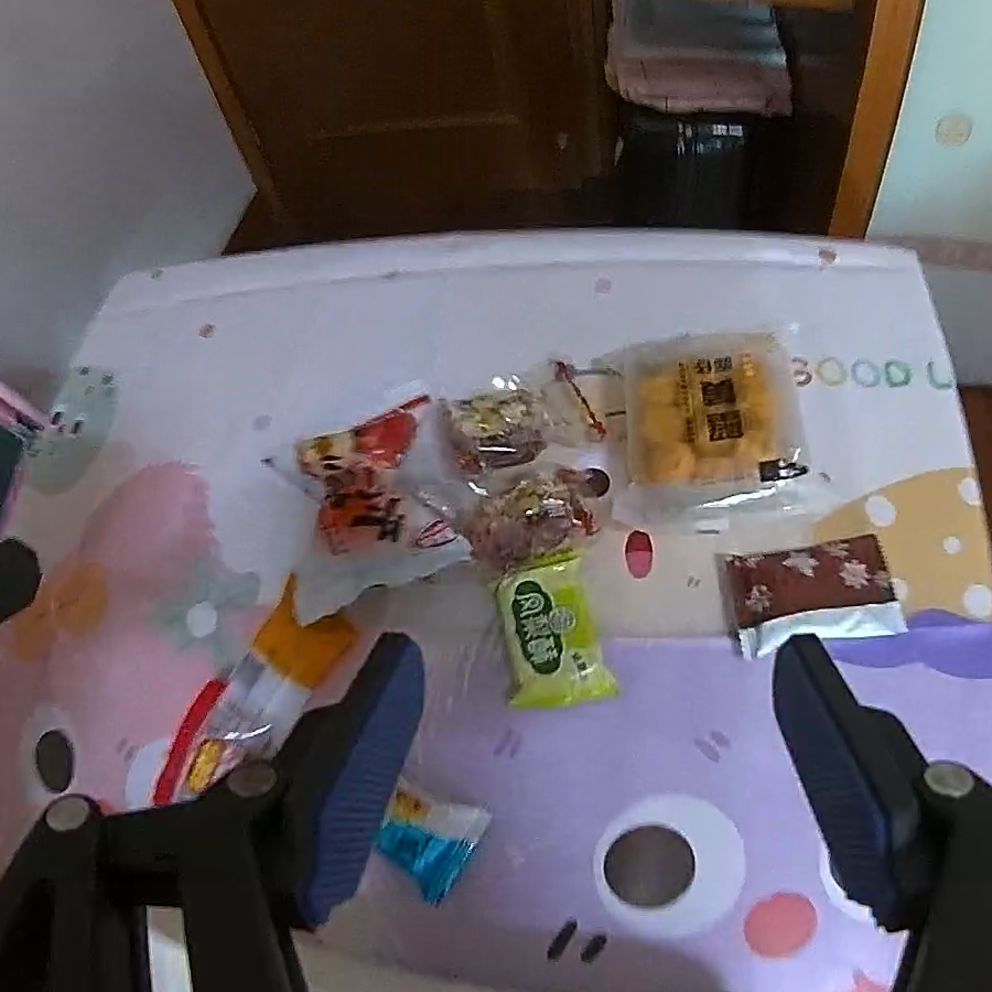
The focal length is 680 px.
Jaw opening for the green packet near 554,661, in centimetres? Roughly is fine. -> That'd be about 4 centimetres.
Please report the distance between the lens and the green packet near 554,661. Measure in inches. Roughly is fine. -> Somewhere near 11 inches.
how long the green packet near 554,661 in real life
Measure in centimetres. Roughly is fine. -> Roughly 7 centimetres.
